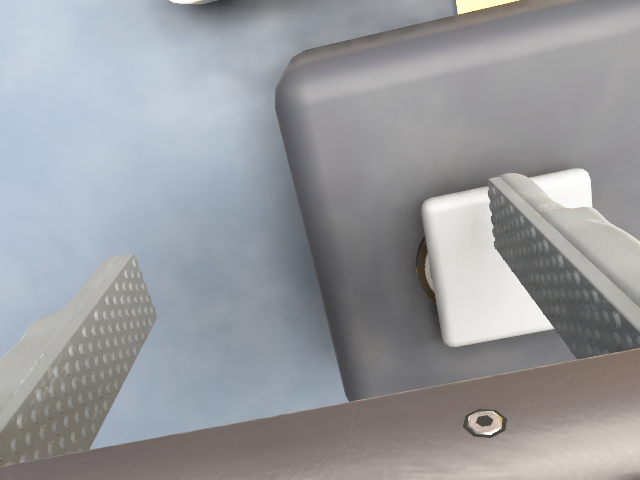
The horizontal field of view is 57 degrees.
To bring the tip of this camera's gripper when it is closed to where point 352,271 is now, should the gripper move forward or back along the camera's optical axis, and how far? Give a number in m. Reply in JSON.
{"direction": "forward", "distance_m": 0.045}

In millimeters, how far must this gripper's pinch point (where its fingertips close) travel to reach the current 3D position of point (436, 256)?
53

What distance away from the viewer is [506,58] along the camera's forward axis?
0.202 m

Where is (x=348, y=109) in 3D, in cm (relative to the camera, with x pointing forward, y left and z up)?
(20.8, -1.0, 4.6)

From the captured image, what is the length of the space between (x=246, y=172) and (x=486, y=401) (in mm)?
257

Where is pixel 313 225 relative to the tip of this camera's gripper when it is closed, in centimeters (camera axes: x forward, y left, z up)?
(4.2, 0.1, 0.9)

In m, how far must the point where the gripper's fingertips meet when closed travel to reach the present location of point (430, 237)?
0.050

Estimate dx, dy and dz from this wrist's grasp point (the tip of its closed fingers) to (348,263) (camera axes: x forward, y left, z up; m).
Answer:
(0.044, -0.013, -0.006)

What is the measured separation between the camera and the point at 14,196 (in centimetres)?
31.8

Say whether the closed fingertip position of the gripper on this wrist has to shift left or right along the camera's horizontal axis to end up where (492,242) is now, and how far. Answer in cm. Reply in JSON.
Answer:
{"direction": "right", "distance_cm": 6.4}

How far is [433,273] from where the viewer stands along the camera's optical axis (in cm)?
21.9

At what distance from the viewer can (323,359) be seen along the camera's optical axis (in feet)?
1.169

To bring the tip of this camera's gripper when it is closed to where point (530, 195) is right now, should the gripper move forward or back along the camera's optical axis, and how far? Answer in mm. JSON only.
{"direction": "back", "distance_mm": 30}

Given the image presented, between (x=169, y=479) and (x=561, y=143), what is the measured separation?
0.188m

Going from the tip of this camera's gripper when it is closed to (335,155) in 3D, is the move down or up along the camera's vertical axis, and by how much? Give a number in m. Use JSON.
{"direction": "up", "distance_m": 0.034}

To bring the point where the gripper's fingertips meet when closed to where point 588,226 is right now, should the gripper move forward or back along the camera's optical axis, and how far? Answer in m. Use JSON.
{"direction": "back", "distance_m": 0.055}

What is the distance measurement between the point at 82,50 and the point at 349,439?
27.8 centimetres

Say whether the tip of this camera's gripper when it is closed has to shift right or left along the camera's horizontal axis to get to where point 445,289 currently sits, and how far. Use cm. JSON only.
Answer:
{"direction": "right", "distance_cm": 4.8}

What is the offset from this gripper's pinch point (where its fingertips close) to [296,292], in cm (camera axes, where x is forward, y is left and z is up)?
(15.4, 1.2, -2.7)

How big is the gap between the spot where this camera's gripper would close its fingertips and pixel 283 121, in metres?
0.056
